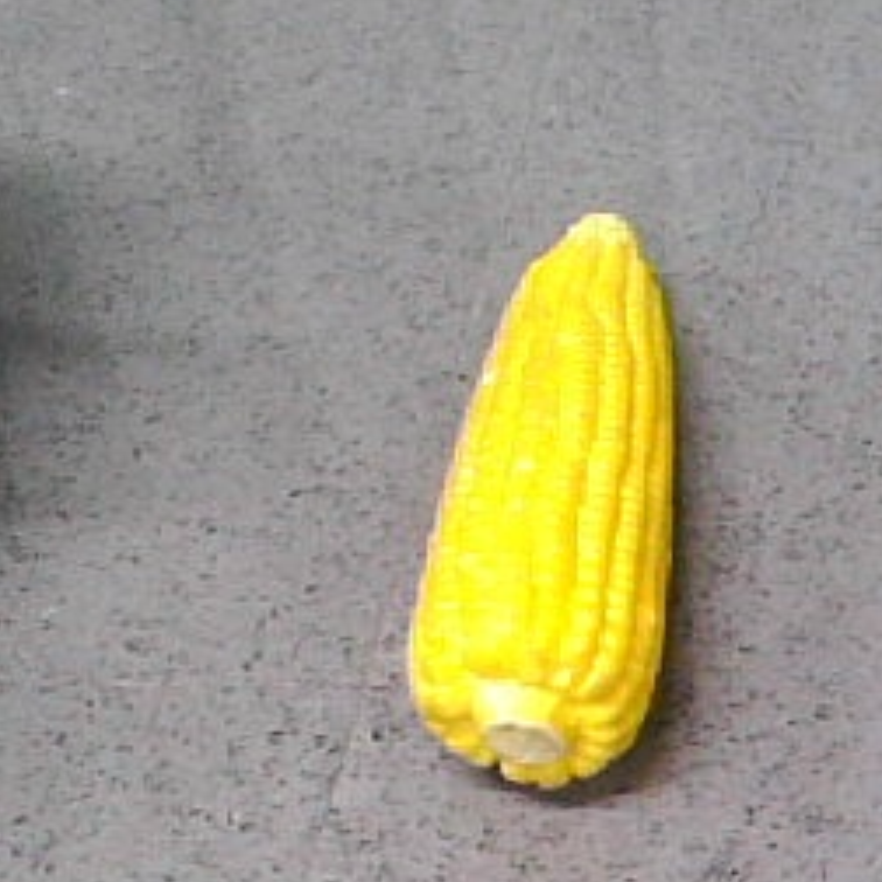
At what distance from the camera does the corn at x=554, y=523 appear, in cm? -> 35.4 cm
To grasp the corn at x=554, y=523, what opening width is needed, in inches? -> 2.0 in
